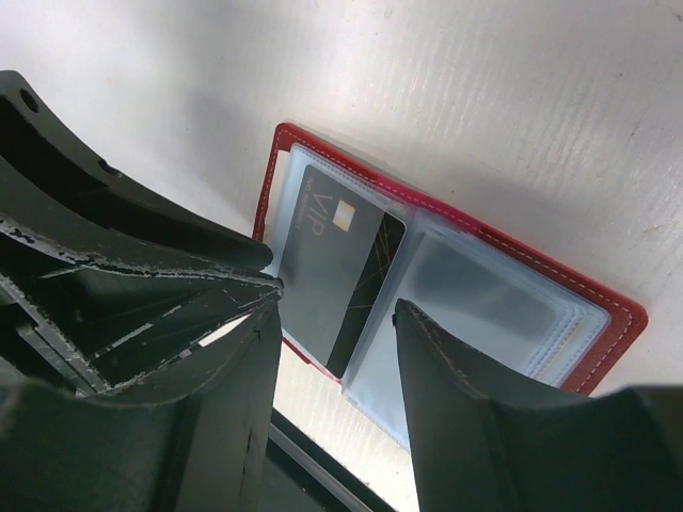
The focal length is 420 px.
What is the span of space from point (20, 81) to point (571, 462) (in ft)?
0.610

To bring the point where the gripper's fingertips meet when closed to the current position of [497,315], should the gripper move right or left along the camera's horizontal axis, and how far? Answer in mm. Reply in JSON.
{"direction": "right", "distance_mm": 58}

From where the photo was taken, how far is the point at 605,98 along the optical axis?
118 millimetres

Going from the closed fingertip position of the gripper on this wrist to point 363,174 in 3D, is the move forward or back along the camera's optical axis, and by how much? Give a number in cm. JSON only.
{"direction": "forward", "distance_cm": 2.0}

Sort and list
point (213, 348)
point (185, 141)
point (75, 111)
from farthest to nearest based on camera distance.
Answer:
1. point (75, 111)
2. point (185, 141)
3. point (213, 348)

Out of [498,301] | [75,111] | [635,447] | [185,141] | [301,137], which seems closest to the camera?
[635,447]

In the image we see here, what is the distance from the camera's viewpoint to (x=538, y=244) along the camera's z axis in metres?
0.139

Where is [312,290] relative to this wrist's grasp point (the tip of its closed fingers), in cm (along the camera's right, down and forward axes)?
(-1.3, -0.4, 5.0)

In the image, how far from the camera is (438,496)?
8.7cm

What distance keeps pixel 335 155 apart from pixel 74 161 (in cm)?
9.8

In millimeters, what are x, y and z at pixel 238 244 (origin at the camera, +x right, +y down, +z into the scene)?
(-49, -8, 196)

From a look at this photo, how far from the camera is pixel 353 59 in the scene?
0.160 meters

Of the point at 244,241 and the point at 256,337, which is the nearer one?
the point at 256,337

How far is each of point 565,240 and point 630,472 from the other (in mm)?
114

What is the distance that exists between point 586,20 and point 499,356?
0.369 ft

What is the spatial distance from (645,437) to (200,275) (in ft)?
0.500

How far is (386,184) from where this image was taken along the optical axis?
0.165 metres

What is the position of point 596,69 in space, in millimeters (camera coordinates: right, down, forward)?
(73, -55, 118)

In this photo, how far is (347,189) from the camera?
176 millimetres

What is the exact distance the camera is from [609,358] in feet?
0.442

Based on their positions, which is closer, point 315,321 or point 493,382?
point 493,382

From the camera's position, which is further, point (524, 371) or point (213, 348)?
point (524, 371)

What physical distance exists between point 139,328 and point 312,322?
0.078m

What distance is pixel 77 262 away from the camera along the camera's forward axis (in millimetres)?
125

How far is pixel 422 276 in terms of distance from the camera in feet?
0.538

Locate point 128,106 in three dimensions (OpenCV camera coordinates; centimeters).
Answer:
(-13.2, -9.6, 25.4)

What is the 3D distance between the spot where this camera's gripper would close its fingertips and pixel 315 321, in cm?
5.7
